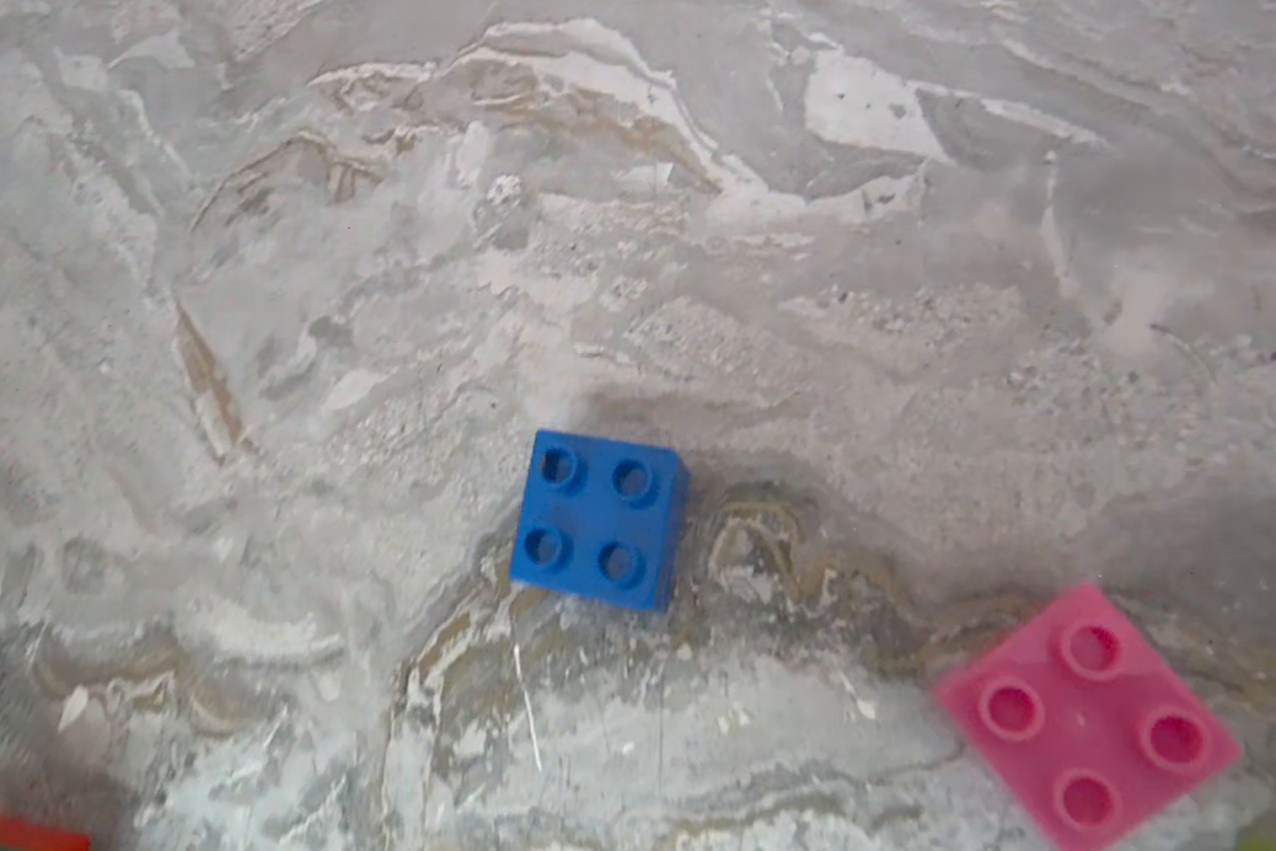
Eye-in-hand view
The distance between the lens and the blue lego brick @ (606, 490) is 17.8 centimeters.
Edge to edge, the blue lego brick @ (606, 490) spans 3.5 centimeters.
